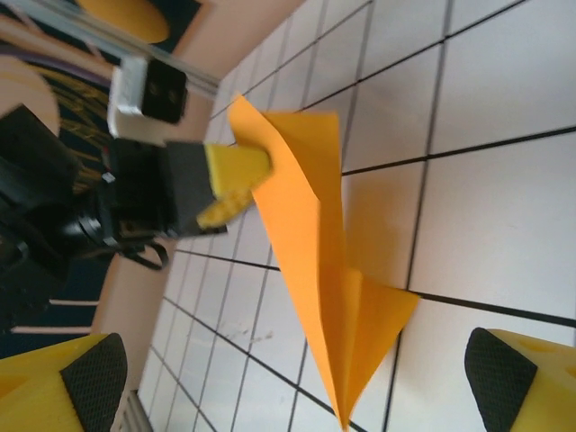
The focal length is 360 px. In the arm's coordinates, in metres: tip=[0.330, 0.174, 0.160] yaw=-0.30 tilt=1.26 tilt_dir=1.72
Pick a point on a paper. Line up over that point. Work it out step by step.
Paper: pixel (353, 317)
Spot straight below the gripper: (553, 388)
Error right in the picture ≈ -0.071 m
Error up in the picture ≈ 0.043 m
Picture right, in the arm's axes = (cos(yaw), sin(yaw)) = (cos(-0.30), sin(-0.30)) = (0.955, -0.296)
Picture up, in the arm's axes = (-sin(yaw), cos(yaw)) = (0.296, 0.955)
Move = error right × picture right + error up × picture up = -0.071 × (0.955, -0.296) + 0.043 × (0.296, 0.955) = (-0.055, 0.062) m
Target = tip + move = (0.330, 0.174) + (-0.055, 0.062) = (0.275, 0.236) m
Length of the move = √((-0.055)² + 0.062²) = 0.083 m
Lined up already (within 0.02 m)? 0.083 ≥ 0.02, so no
